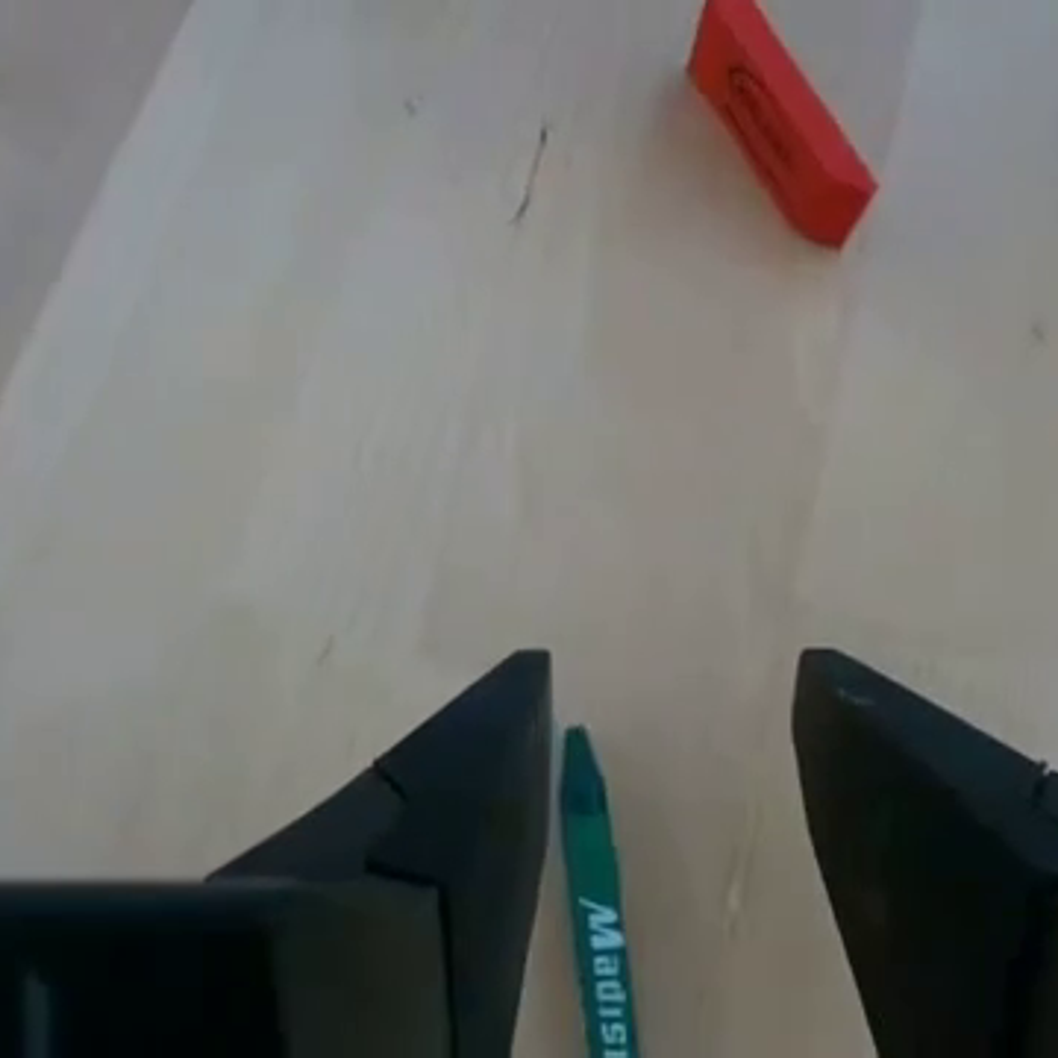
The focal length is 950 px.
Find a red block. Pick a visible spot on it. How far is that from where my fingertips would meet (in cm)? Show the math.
Where the fingertips would meet: pixel (676, 705), depth ≈ 11.0 cm
Red block: pixel (745, 74), depth ≈ 17.5 cm
Ahead = object depth - fingertip depth = 17.5 - 11.0 = 6.5 cm
Right of the fingertips ≈ 1.9 cm
Down from the fingertips ≈ -10.5 cm
Distance = √(ahead² + right² + down²) = √(6.5² + 1.9² + (-10.5)²) = 12.5 cm
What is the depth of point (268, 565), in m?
0.156
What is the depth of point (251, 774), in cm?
14.7
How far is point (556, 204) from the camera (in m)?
0.180
